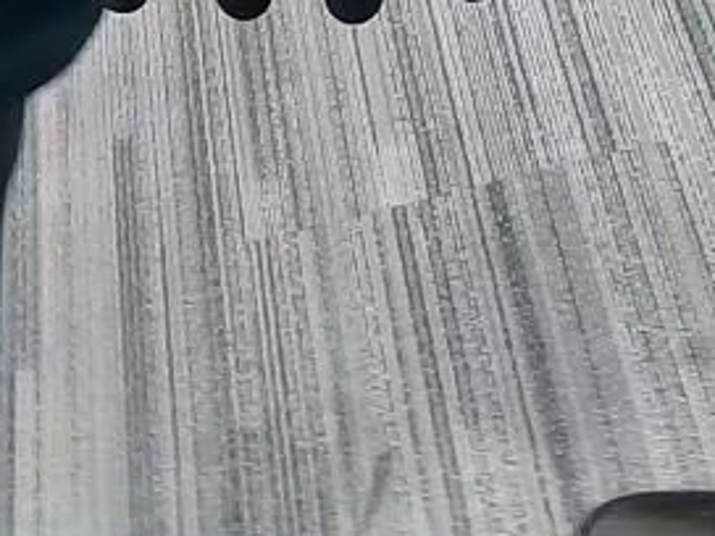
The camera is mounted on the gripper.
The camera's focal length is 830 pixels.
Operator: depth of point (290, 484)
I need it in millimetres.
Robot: About 537 millimetres.
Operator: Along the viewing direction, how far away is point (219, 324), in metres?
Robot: About 0.570 metres.
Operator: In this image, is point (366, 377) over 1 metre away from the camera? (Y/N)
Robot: N.
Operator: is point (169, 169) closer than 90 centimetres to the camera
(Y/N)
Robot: Y.
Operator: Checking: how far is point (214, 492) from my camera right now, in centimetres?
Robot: About 54.5 centimetres.
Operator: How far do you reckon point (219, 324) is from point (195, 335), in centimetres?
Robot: About 1.9 centimetres.
